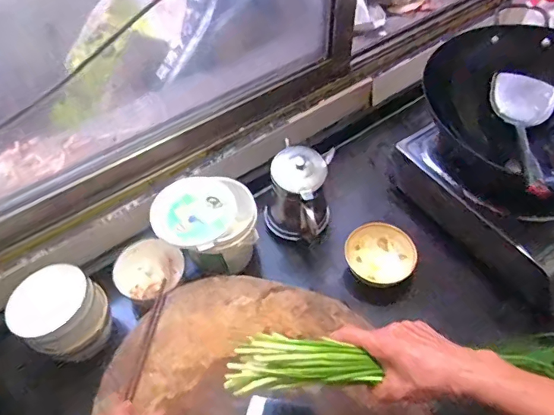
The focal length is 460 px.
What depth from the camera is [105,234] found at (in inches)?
28.10

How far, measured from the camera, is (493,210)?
71.7 centimetres

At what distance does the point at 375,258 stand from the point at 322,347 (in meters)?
0.33

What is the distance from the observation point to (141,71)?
3.286 feet

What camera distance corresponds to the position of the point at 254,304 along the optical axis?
2.206 feet

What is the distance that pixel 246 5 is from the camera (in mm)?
996

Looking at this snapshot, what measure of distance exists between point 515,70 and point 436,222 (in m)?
0.31

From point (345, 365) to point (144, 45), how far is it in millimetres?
810

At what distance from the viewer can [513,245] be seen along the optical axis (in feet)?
2.28

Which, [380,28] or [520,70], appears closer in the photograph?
[520,70]

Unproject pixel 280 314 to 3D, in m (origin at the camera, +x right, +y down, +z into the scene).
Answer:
(0.005, 0.153, 0.662)

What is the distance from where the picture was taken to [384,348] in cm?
47.4

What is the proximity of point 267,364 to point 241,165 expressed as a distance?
515 millimetres

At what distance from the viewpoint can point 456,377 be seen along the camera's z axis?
43.2 centimetres

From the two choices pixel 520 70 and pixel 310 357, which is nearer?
pixel 310 357

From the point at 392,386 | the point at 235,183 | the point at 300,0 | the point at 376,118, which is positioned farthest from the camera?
the point at 300,0

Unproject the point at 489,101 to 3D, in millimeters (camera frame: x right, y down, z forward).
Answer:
(371, -185, 793)

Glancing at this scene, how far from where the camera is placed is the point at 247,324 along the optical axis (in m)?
0.66

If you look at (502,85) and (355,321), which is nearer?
(355,321)

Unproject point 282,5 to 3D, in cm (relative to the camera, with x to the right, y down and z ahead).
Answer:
(1.4, -45.9, 105.3)

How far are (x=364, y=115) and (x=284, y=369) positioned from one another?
62.4cm

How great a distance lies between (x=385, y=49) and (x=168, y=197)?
2.050 feet

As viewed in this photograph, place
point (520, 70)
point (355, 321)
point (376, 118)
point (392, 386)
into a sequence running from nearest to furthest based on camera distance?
point (392, 386)
point (355, 321)
point (520, 70)
point (376, 118)
